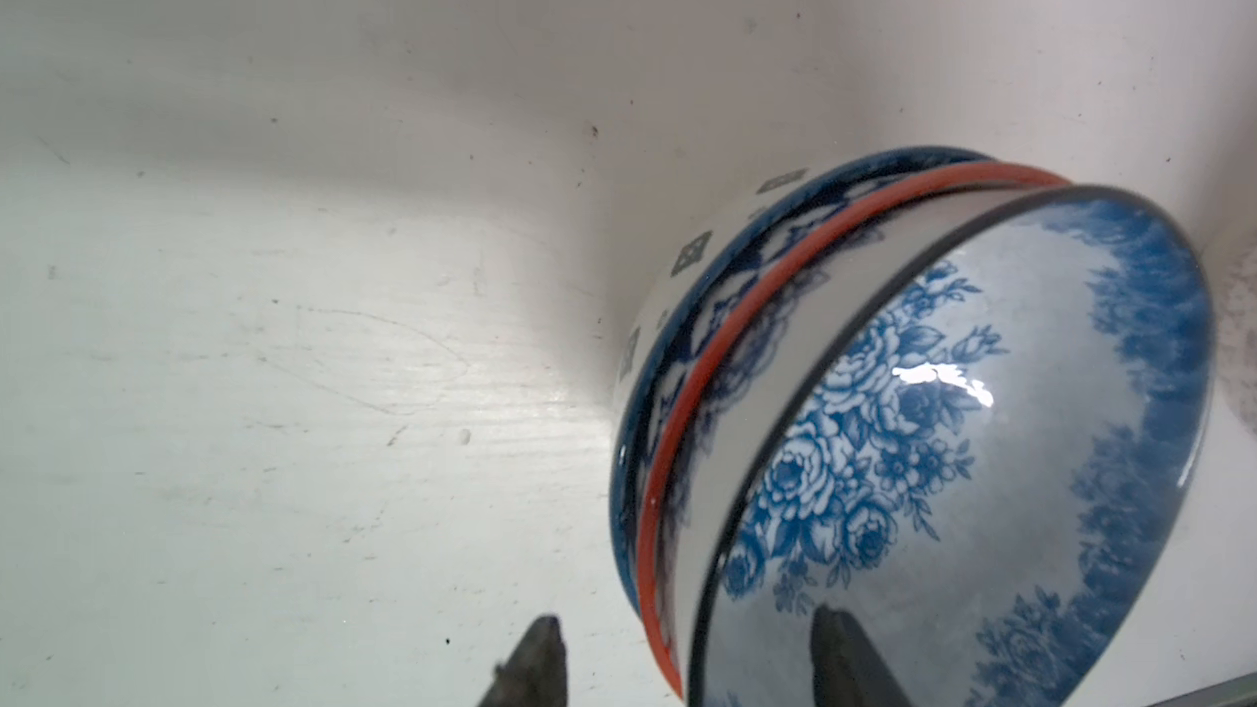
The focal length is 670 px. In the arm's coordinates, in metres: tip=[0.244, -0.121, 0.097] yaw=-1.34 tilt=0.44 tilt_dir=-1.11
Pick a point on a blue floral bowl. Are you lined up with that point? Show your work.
Blue floral bowl: pixel (945, 441)
Going straight down, the gripper lands at: (687, 618)
Gap right in the picture ≈ 0.086 m
Gap up in the picture ≈ -0.018 m (as if seen from straight overhead; perspective puts the point's pixel above the landing spot)
Picture right, in the arm's axes = (cos(yaw), sin(yaw)) = (cos(-1.34), sin(-1.34)) = (0.229, -0.973)
Picture up, in the arm's axes = (-sin(yaw), cos(yaw)) = (0.973, 0.229)
Move = gap right × picture right + gap up × picture up = 0.086 × (0.229, -0.973) + (-0.018) × (0.973, 0.229) = (0.002, -0.088) m
Goal = tip + move = (0.244, -0.121) + (0.002, -0.088) = (0.246, -0.209) m
Distance to move = √(0.002² + (-0.088)²) = 0.088 m
Lined up (within 0.02 m)? 0.088 ≥ 0.02, so no
